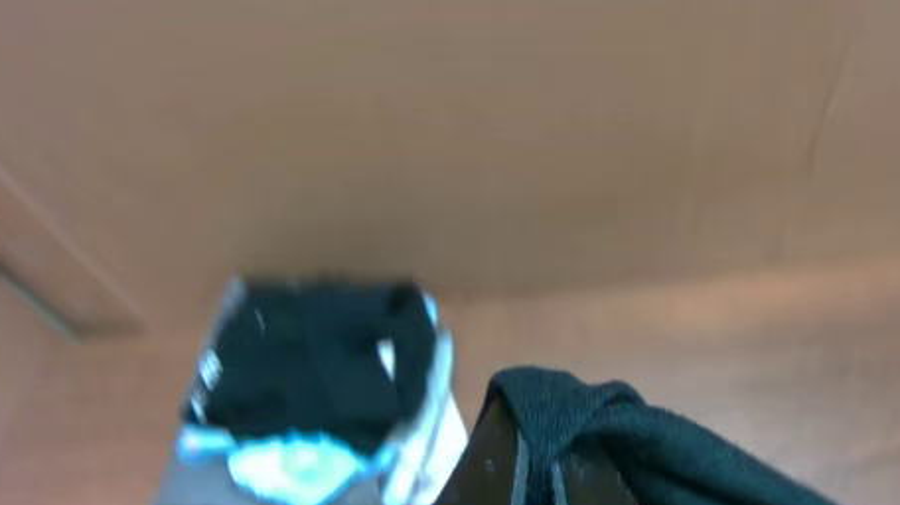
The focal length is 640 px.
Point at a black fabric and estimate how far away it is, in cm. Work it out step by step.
Position in the image: (304, 381)
Edges: (213, 348), (427, 373)
Apparent span = sqrt((427 - 213)^2 + (373 - 348)^2) = 215 px
Real span ≈ 20.8 cm
Distance = focal length * real span / apparent span = 640 * 20.8 / 215 = 61.9 cm
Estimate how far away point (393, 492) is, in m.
0.59
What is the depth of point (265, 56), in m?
0.54
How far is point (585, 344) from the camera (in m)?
0.78
